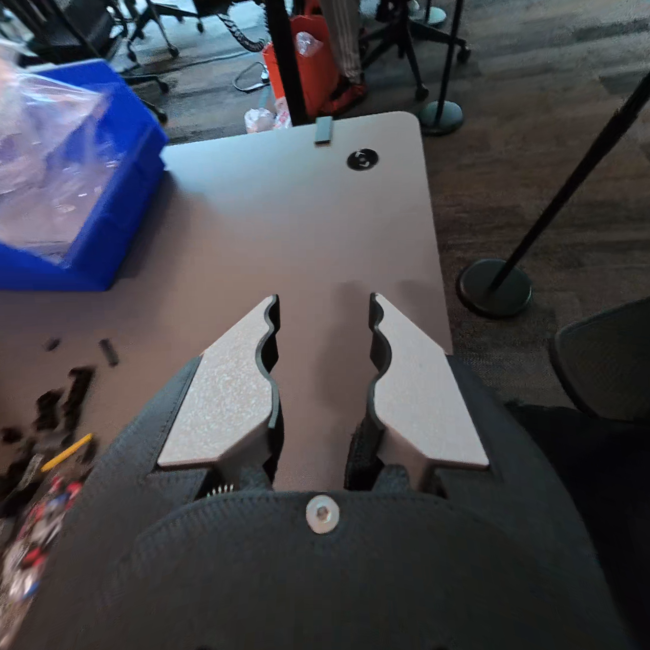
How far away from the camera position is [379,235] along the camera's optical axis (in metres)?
0.254

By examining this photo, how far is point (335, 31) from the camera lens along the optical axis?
4.182ft

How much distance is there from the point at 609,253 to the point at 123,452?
4.754 feet

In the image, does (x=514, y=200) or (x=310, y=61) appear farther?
(x=310, y=61)

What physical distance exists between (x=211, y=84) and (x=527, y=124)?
6.672 ft

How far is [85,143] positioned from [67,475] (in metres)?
0.294

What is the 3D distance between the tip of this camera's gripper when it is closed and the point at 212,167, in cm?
29.3

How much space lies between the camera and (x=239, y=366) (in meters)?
0.088

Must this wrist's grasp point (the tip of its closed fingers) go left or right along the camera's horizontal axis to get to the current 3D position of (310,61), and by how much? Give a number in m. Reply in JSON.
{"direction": "left", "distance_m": 0.074}

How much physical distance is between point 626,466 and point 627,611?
0.231 ft

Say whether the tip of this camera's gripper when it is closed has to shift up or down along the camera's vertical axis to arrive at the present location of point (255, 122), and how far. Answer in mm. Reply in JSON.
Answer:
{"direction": "up", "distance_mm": 1062}

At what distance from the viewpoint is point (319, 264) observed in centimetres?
25.3

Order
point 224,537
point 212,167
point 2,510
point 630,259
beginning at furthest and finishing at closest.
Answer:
point 630,259 > point 212,167 > point 2,510 > point 224,537

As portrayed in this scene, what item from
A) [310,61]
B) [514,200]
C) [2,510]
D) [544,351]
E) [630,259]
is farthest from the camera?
[310,61]

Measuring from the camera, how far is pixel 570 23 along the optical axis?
5.125 feet

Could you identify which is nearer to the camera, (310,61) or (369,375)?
(369,375)

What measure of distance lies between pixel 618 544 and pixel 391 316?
0.182 meters

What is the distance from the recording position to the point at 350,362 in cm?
21.1

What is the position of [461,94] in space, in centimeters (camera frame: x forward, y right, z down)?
(146.8, 73.5, -124.2)

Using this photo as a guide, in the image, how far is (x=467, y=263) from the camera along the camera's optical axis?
3.490 feet

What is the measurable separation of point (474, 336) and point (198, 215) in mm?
944

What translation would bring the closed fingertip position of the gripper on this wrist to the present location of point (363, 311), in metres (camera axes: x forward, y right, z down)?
(0.074, 0.032, 0.005)

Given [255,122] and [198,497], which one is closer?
[198,497]

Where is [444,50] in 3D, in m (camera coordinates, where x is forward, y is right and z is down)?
(1.650, 0.724, -1.662)

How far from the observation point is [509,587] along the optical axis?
41 millimetres

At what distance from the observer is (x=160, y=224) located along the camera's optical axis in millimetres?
310

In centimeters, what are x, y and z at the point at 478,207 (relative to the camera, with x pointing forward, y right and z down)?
(115.9, 65.4, -49.9)
